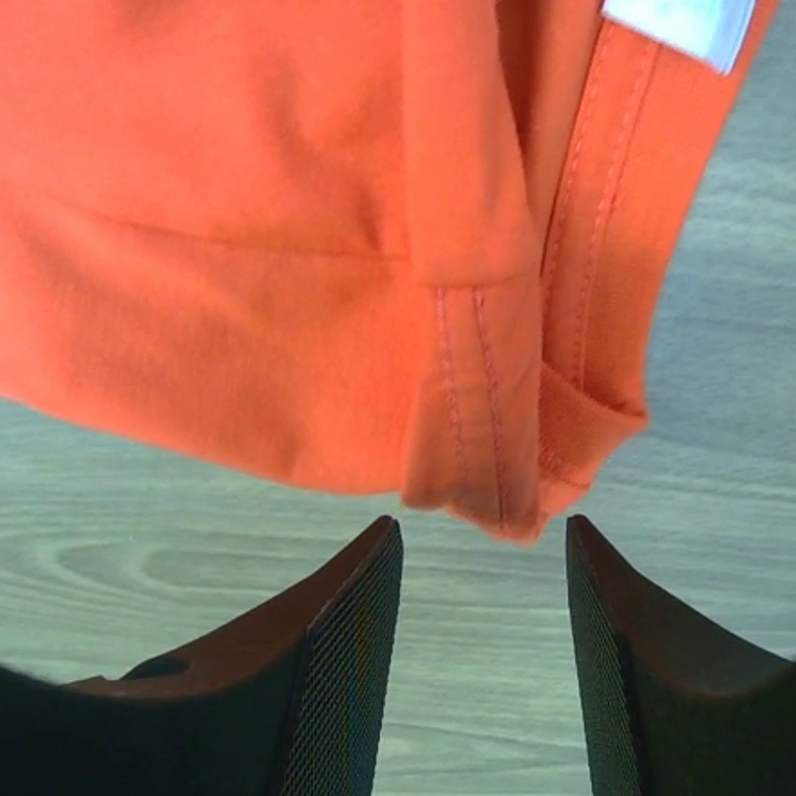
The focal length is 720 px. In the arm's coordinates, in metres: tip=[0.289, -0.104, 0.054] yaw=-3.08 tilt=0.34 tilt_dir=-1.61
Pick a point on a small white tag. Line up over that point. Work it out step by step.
Small white tag: pixel (706, 28)
Where the gripper would land: (481, 516)
Error right in the picture ≈ 0.041 m
Error up in the picture ≈ 0.092 m
Picture right, in the arm's axes = (cos(yaw), sin(yaw)) = (cos(-3.08), sin(-3.08)) = (-0.998, -0.062)
Picture up, in the arm's axes = (-sin(yaw), cos(yaw)) = (0.062, -0.998)
Move = error right × picture right + error up × picture up = 0.041 × (-0.998, -0.062) + 0.092 × (0.062, -0.998) = (-0.035, -0.094) m
Goal = tip + move = (0.289, -0.104) + (-0.035, -0.094) = (0.254, -0.198) m
Length of the move = √((-0.035)² + (-0.094)²) = 0.100 m
Already lined up (within 0.02 m)? 0.100 ≥ 0.02, so no
